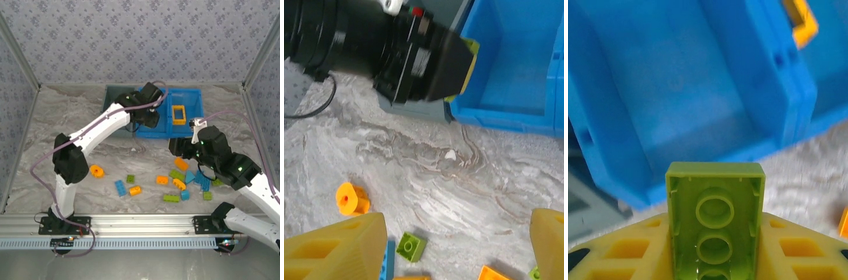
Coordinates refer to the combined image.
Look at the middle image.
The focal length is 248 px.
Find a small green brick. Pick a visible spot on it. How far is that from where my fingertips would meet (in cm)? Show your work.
Where the fingertips would meet: at (457, 222), depth ≈ 9.3 cm
Small green brick: at (411, 246), depth ≈ 35.0 cm
Forward = object depth - fingertip depth = 35.0 - 9.3 = 25.7 cm
Right of the fingertips ≈ -6.3 cm
Down from the fingertips ≈ 13.3 cm
Distance = sqrt(forward^2 + right^2 + down^2) = sqrt(25.7^2 + (-6.3)^2 + 13.3^2) = 29.6 cm
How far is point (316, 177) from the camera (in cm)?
52.8
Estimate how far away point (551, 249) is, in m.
0.075
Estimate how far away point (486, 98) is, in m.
0.437
